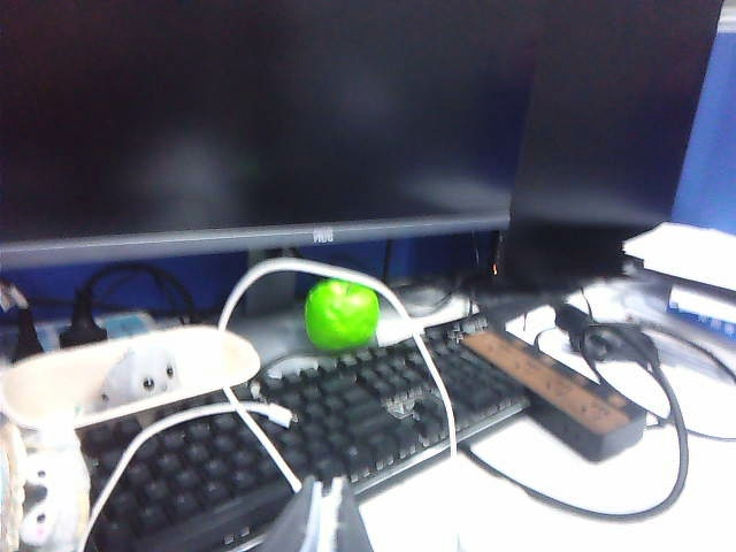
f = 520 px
What depth would a depth sensor at the camera report for the surface at (404, 474) (cm)? No need to be exact. Write numbers in words.

forty centimetres

how far away is the surface at (404, 474) from the surface at (539, 327)
Give it in cm. No need to be exact. Write numbers in words.

thirty-eight centimetres

Can you tell how far the surface at (404, 432) is from the camera (cm)? No need to be exact. Write numbers in words.

forty centimetres

Please tell me the depth of the surface at (284, 389) as seen from the camera. Give it in cm. No need to be exact. Write numbers in words.

forty-four centimetres

How far away from the viewer does the surface at (359, 28) sit (cm)? No need to be exact. Write numbers in words.

forty-nine centimetres

please estimate depth for the surface at (204, 519)
Give it in cm. No need to be exact. Write numbers in words.

thirty-one centimetres

Judging from the image, how far is the surface at (284, 389) from the surface at (204, 519) (cm)? No need to be exact. Write numbers in words.

fifteen centimetres

Can you tell how far the surface at (539, 327) is from the camera (cm)? No need to be exact. Write numbers in words.

seventy-one centimetres

